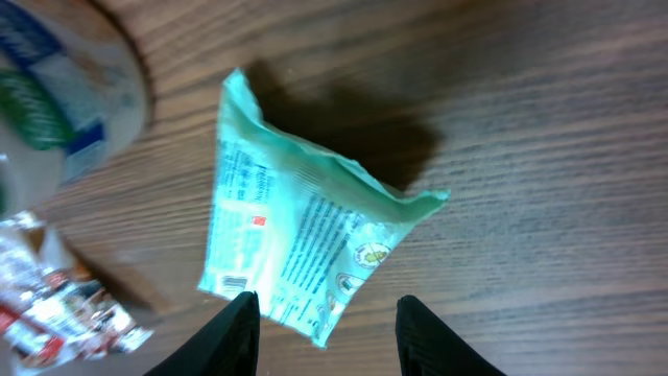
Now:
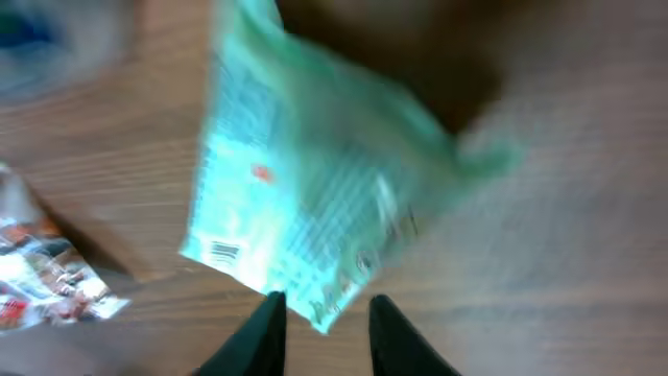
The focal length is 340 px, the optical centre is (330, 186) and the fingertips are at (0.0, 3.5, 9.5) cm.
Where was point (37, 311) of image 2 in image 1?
[71, 348]
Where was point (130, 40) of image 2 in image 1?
[146, 126]
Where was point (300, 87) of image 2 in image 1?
[283, 164]
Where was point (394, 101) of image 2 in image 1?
[350, 169]
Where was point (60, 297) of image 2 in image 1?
[93, 333]
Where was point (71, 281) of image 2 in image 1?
[103, 318]
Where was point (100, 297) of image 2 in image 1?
[128, 330]
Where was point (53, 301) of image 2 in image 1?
[87, 337]
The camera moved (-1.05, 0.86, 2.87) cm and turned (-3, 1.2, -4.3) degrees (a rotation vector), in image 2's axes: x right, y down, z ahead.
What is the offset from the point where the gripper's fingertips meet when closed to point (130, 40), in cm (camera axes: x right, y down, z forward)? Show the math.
In image 1: (146, 126)
Lens distortion: small
With the camera's turn undone = (146, 126) rotated by (3, -1.2, 4.3) degrees = (140, 92)
Disparity in y = 92 − 40 = 52 px
Pixels from centre = 92 − 186 = -94 px
Depth = (focal length × move down − pixels from centre × move ahead) ÷ disparity = (340 × 0.86 − (-94) × 2.87) ÷ 52 = (292.4 − (-269.78)) ÷ 52 = 562.18 ÷ 52 = 10.8 cm
Right of the camera = (x − centre x) × depth ÷ focal length = (130 − 330) × 10.8 ÷ 340 = -6.4 cm
Down from the camera = (y − centre y) × depth ÷ focal length = (40 − 186) × 10.8 ÷ 340 = -4.6 cm
From the fingertips = (right, down, depth) − fingertips = (-6.4, -4.6, 10.8) − (0.0, 3.5, 9.5) = (-6.4, -8.1, 1.3) cm
Would closing now pinch that exact spot? no
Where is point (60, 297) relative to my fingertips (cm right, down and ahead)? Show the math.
In image 1: (93, 333)
Lens distortion: small, but there's too little parallax to triangulate reliably
Depth ≈ 20.0 cm
Right of the camera ≈ -16.2 cm
Down from the camera ≈ 6.6 cm
From the fingertips = (right, down, depth) − fingertips = (-16.2, 6.6, 20.0) − (0.0, 3.5, 9.5) = (-16.2, 3.1, 10.5) cm
Would closing now pinch that exact spot? no
